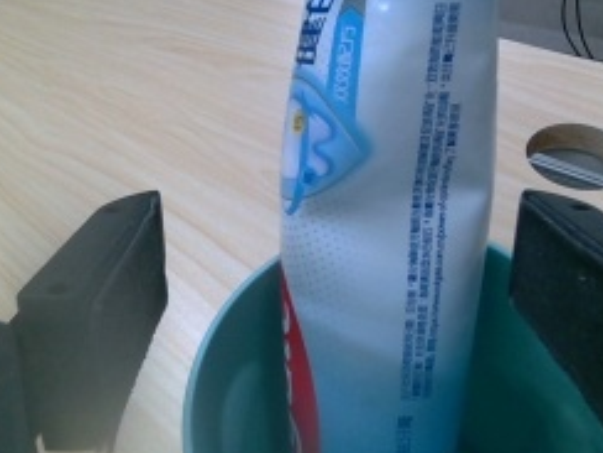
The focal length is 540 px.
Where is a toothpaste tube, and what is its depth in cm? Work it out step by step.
Location: (389, 159)
Edges: (281, 188), (489, 194)
Span in the image = √((489 − 281)² + (194 − 188)²) = 208 px
True span ≈ 4.2 cm
Depth = focal length × true span / span in the image = 540 × 4.2 / 208 = 10.9 cm
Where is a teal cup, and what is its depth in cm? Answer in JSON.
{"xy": [537, 446], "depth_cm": 13.6}
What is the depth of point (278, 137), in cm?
32.1
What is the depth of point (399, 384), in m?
0.115
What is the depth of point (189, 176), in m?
0.310
